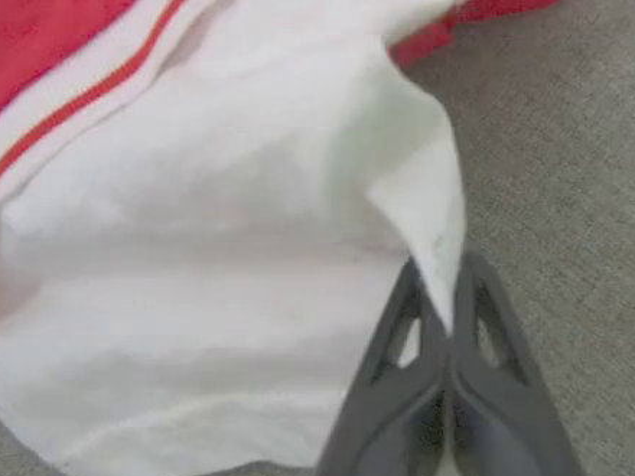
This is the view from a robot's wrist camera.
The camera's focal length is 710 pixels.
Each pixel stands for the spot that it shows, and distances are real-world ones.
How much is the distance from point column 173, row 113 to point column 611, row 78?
The distance is about 11.1 cm.
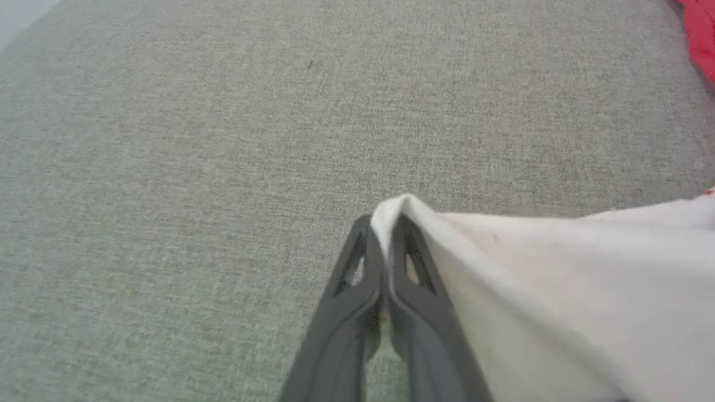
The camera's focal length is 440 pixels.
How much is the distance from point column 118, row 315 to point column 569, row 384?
The distance is about 12.6 cm.
